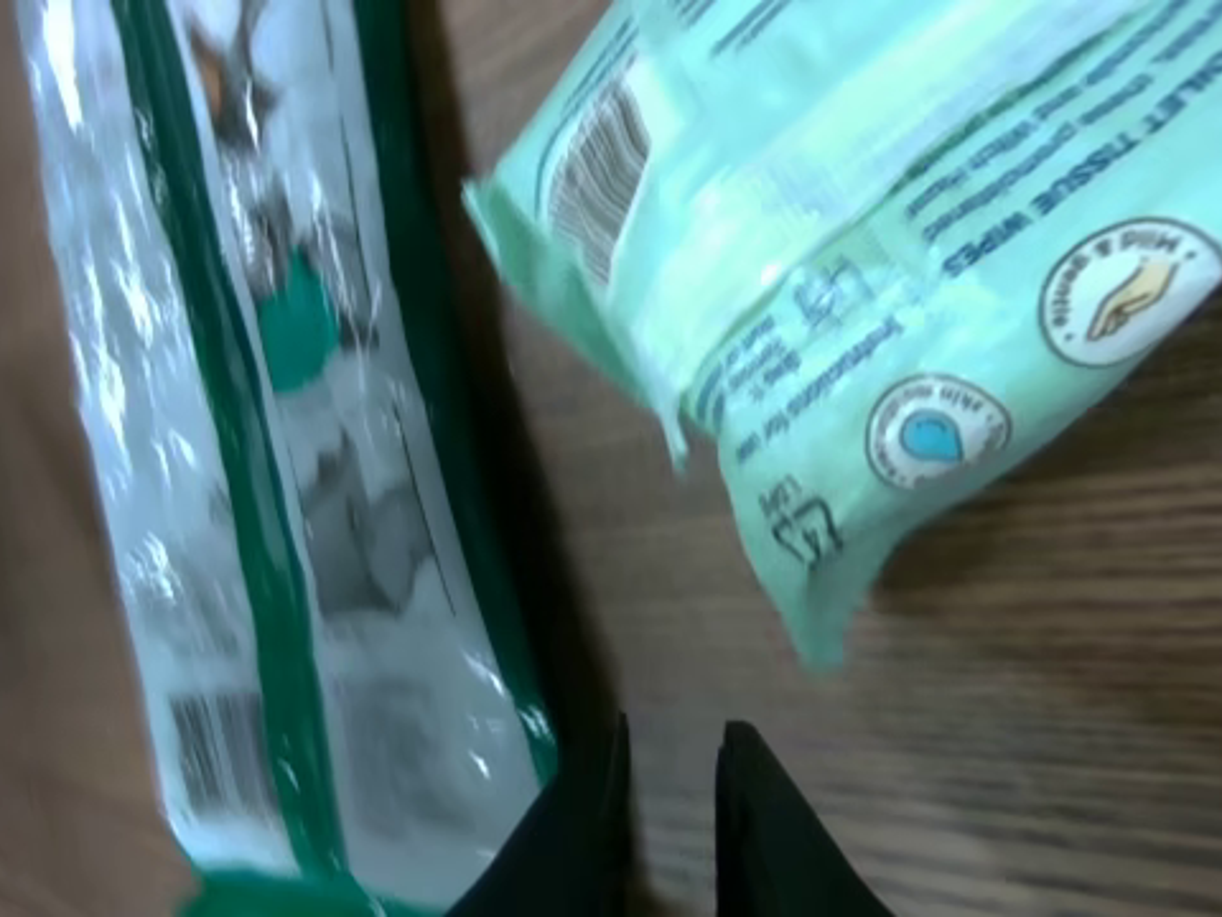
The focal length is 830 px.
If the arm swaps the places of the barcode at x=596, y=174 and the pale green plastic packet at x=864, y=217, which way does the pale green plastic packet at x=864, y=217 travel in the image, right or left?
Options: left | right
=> left
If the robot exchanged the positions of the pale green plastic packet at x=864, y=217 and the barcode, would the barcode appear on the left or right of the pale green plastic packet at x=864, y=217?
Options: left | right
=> right
